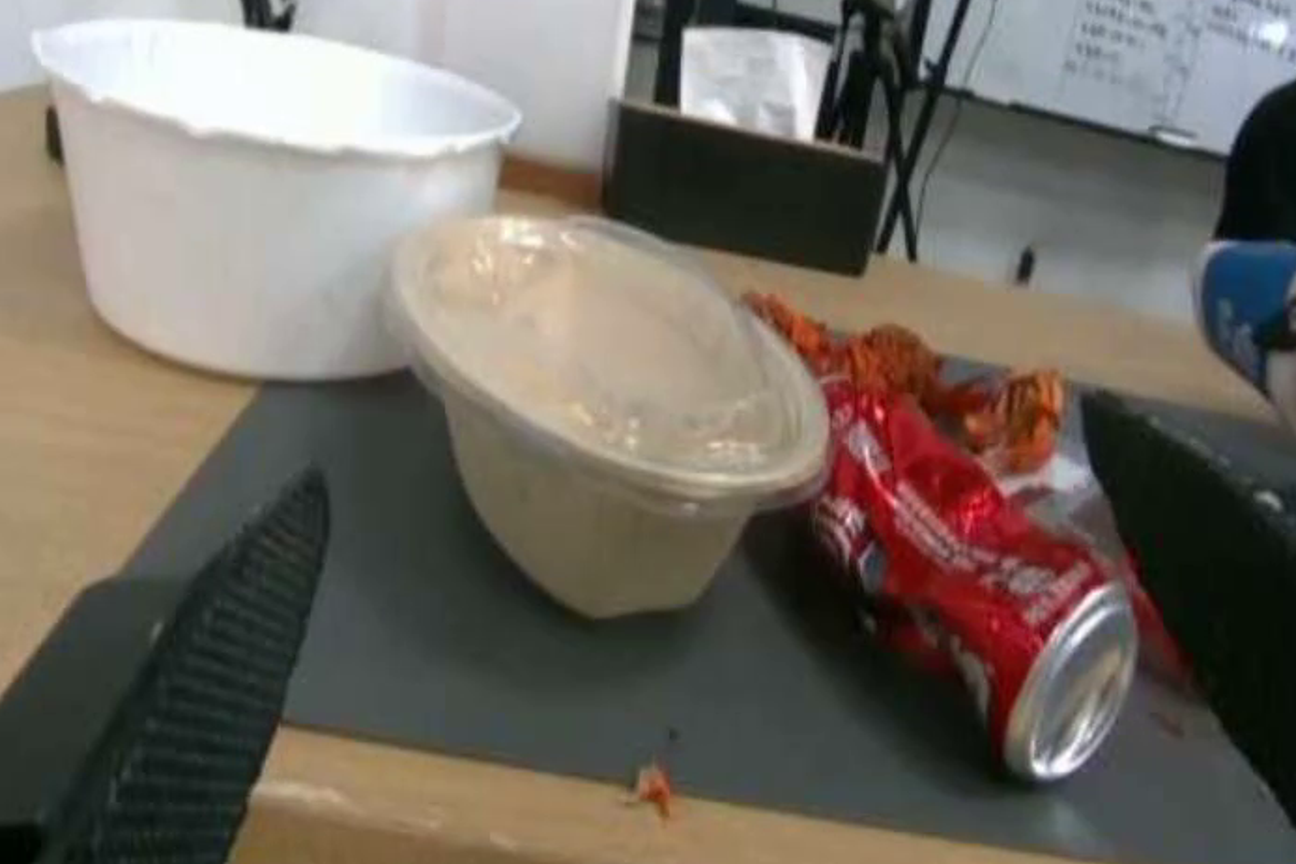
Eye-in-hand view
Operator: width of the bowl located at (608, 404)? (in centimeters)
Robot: 17.2 cm.
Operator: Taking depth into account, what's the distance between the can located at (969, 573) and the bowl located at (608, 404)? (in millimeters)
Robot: 127 mm.
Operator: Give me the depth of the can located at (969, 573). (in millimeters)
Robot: 297 mm.
